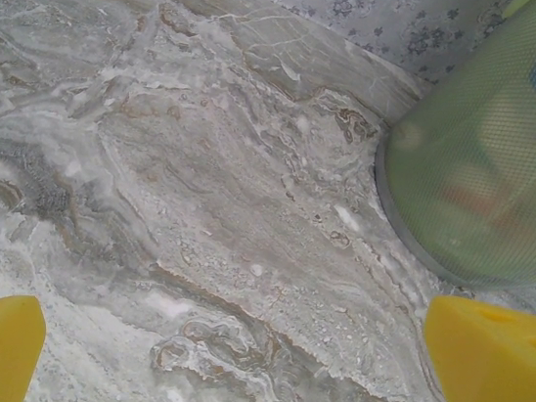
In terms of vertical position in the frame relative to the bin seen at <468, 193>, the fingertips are further down.
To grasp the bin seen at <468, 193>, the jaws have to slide right.
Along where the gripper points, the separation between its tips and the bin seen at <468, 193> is 21cm.
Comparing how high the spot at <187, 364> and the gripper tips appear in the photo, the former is lower.
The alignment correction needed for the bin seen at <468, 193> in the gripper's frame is 19cm to the right and 8cm down.
